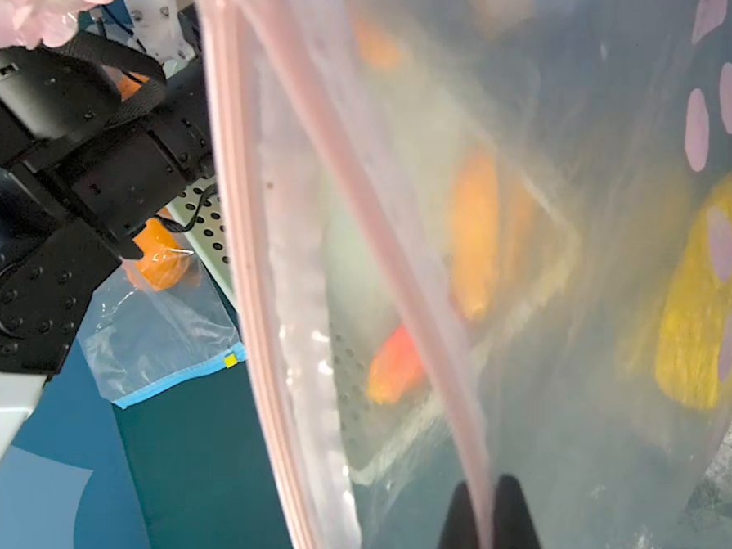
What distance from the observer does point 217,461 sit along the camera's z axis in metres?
0.697

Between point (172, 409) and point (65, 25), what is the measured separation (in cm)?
56.1

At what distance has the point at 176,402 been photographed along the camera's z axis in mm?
728

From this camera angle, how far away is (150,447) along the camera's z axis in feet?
2.582

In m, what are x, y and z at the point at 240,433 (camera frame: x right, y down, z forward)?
(-0.126, 0.155, 0.661)

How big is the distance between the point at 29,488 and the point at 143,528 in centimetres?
15.1

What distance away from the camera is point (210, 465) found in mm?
708

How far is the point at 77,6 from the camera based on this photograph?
0.234 meters

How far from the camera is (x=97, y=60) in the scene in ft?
0.961

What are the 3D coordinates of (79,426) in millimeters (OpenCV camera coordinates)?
(-356, 176, 832)

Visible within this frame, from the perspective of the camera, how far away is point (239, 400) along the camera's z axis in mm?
648

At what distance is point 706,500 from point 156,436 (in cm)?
63.6

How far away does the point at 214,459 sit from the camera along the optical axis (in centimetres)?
70.3

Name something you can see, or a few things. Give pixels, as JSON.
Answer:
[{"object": "zip-top bag", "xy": [581, 87]}]
